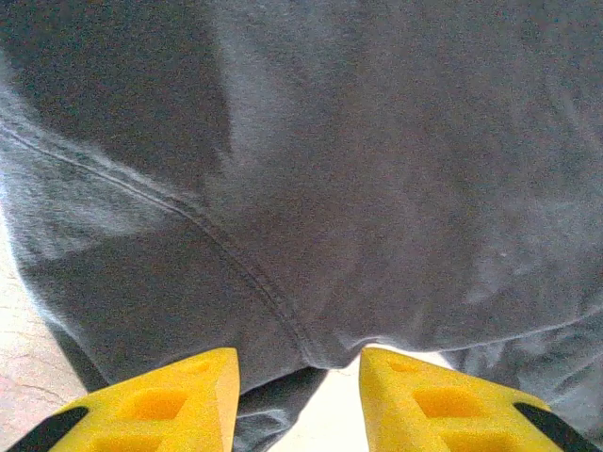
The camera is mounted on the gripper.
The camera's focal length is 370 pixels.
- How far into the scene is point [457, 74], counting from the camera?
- roughly 0.184m
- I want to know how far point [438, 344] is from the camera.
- roughly 0.230m
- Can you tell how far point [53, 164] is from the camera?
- roughly 0.136m
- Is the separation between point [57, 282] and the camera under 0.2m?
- yes
